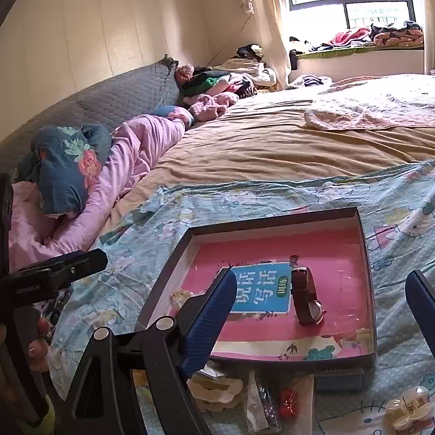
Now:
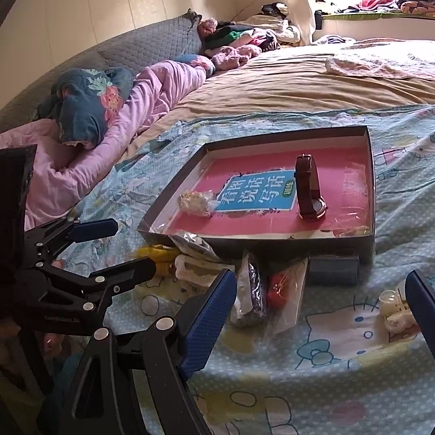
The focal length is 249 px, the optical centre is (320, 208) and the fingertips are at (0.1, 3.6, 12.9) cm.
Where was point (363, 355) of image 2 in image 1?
out of view
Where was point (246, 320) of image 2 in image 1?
[263, 432]
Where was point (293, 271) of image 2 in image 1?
[301, 387]
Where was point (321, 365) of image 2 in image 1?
out of view
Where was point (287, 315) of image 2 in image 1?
[301, 427]
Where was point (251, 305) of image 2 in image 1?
[266, 422]
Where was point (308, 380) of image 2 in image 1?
out of view
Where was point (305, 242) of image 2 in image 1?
[308, 362]
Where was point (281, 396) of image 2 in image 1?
out of view
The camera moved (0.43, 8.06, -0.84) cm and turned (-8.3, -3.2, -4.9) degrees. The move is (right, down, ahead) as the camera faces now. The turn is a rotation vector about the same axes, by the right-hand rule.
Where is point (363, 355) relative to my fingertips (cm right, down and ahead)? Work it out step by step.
Match in image 1: out of view, so can't triangulate
Estimated depth ≈ 16.2 cm
Right of the camera ≈ 3.2 cm
Down from the camera ≈ 11.1 cm
From the fingertips = (right, down, depth) - fingertips = (3.2, 11.1, 16.2) - (0.1, 3.6, 12.9) = (3.1, 7.5, 3.3) cm
If I closed now, would that point be between the fingertips? no
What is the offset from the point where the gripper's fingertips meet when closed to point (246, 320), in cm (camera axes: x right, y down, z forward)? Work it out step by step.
Match in image 1: (263, 432)
Lens distortion: too large to triangulate
Estimated depth ≈ 19.3 cm
Right of the camera ≈ -6.4 cm
Down from the camera ≈ 9.7 cm
From the fingertips = (right, down, depth) - fingertips = (-6.4, 9.7, 19.3) - (0.1, 3.6, 12.9) = (-6.5, 6.1, 6.4) cm
If I closed now, would that point be between the fingertips? no
